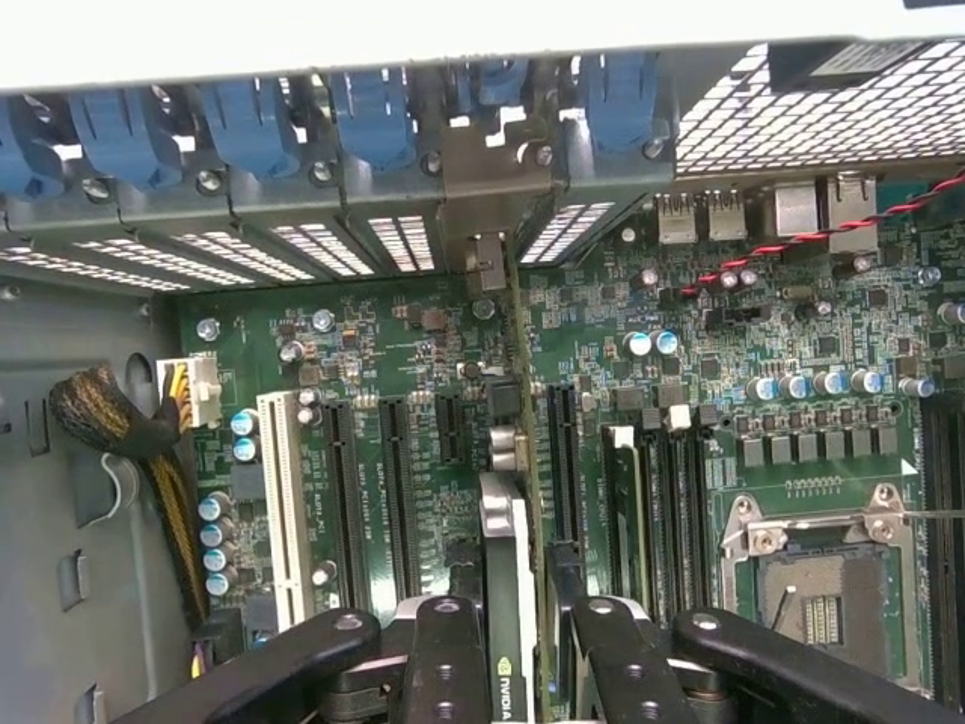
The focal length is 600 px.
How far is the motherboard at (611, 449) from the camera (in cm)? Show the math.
Actual span ≈ 28.0 cm
Opposite edges: (195, 443), (934, 455)
Span in pixels = √((934 − 195)² + (455 − 443)²) = 739 px
Distance = focal length × actual span ÷ span in pixels = 600 × 28.0 ÷ 739 = 22.7 cm
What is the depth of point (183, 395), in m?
0.19
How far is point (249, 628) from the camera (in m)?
0.21
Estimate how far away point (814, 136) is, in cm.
15.8
